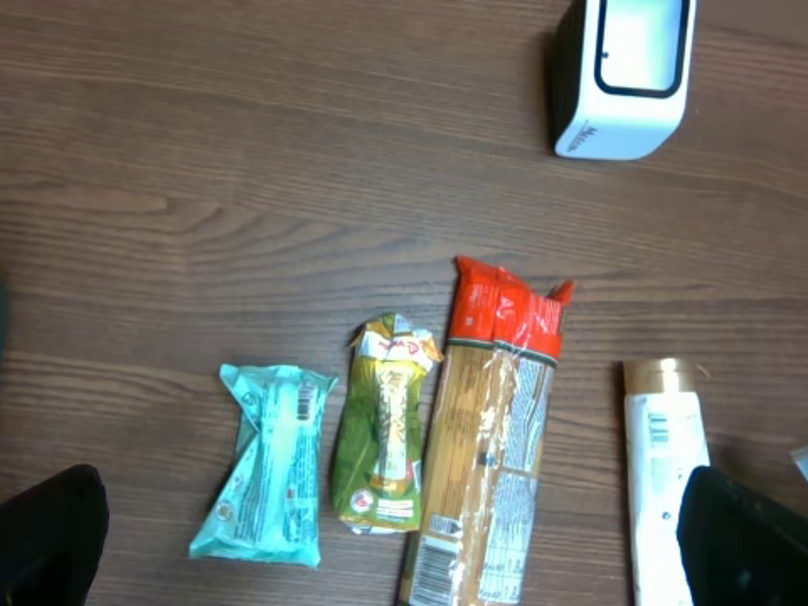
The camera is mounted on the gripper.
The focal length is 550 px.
To center the pale green packet near (x=260, y=527) on the tool axis, the gripper moves 7.7 centimetres left and 20.1 centimetres down.
The separation between the fingertips and the white Pantene conditioner tube near (x=664, y=423) measures 35.7 centimetres.
Looking down the gripper's axis, the fingertips are behind the pale green packet near (x=260, y=527) by 17.2 centimetres.
